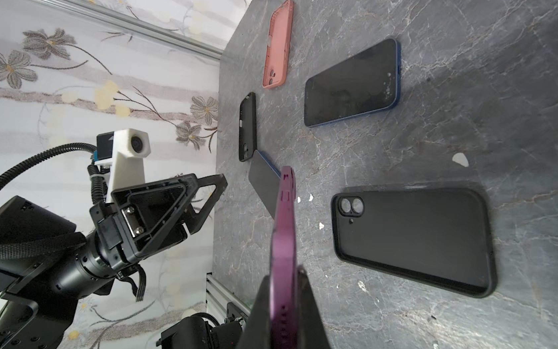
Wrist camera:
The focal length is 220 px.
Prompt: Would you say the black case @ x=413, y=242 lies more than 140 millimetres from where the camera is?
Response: yes

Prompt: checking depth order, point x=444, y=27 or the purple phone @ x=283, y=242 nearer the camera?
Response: the purple phone @ x=283, y=242

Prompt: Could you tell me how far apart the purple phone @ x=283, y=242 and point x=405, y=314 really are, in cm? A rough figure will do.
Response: 21 centimetres

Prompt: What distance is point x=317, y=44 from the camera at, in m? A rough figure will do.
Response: 0.34 metres

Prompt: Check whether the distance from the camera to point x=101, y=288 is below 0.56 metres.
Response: yes

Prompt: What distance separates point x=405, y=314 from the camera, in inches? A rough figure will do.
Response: 8 inches

